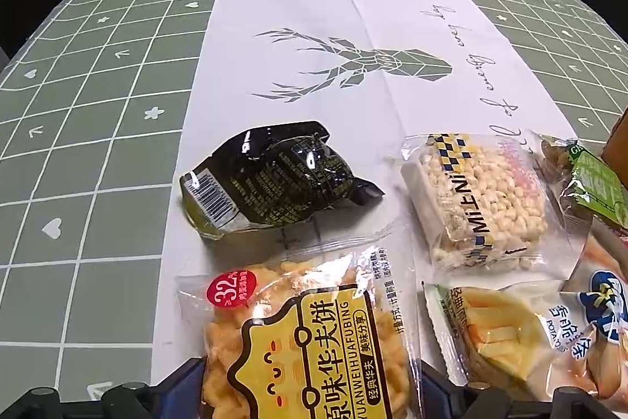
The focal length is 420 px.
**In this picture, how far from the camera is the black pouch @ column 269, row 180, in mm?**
Estimated at 205 mm.

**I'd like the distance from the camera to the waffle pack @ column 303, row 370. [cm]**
Its depth is about 13.8 cm.

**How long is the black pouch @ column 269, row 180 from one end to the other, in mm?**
Estimated 87 mm.

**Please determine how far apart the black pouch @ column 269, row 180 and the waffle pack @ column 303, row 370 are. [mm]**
roughly 105 mm

